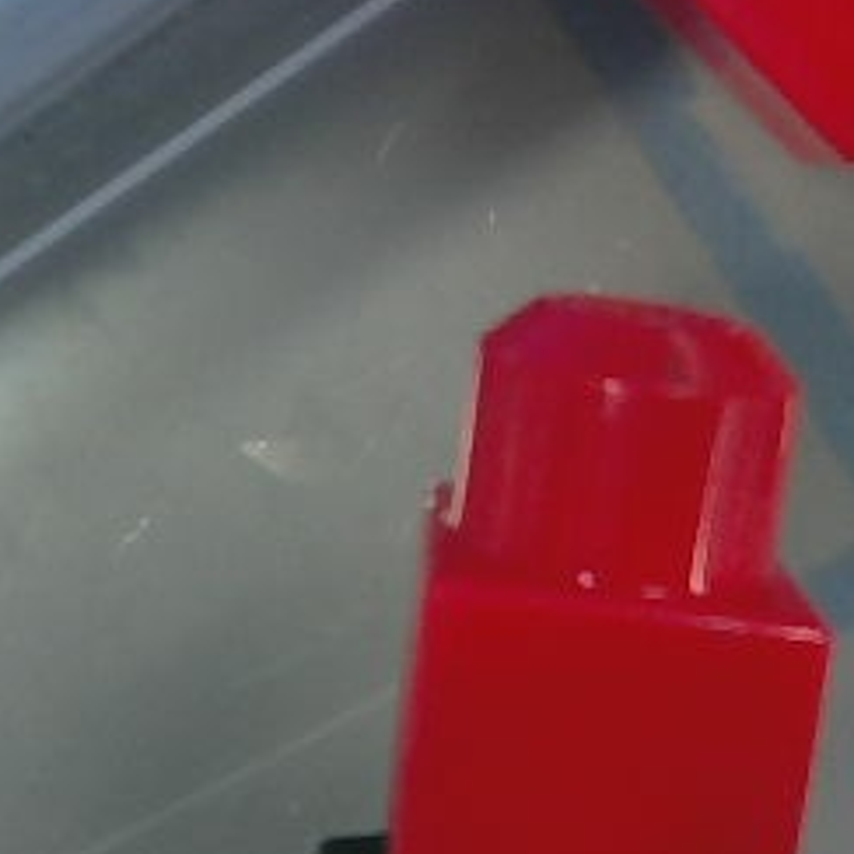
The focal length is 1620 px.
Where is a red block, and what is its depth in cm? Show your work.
Position in the image: (621, 663)
Opposite edges: (416, 657), (817, 721)
Apparent span = √((817 − 416)² + (721 − 657)²) = 406 px
Physical span ≈ 3.0 cm
Distance from the camera = focal length × physical span / apparent span = 1620 × 3.0 / 406 = 12.0 cm
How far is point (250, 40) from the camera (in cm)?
19.6
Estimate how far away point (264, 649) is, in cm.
20.7
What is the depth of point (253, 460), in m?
0.203
